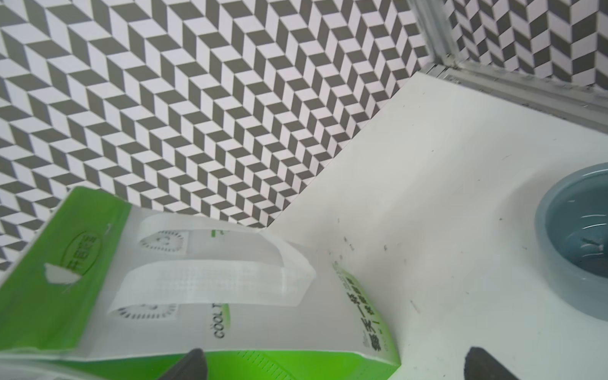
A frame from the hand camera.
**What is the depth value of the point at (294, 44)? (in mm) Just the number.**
407

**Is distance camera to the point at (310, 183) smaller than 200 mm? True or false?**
False

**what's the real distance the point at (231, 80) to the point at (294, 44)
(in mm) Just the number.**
109

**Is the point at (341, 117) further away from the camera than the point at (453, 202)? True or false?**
True

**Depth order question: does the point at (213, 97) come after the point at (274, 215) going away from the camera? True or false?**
False

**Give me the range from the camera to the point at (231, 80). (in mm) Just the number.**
406

